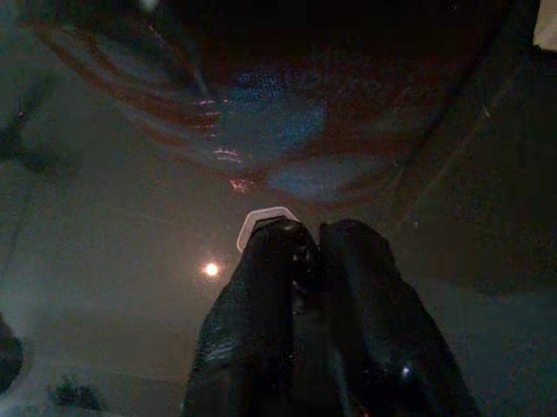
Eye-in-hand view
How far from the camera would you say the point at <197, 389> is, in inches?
I'd say 2.2in.
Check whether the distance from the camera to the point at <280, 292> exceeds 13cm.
No
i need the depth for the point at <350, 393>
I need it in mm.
Estimated at 63mm.
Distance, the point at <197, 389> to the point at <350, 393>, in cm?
2.7cm or so.
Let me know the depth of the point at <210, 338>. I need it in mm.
The camera is 62mm from the point at <210, 338>.
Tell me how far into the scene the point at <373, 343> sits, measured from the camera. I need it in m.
I'd say 0.059m.
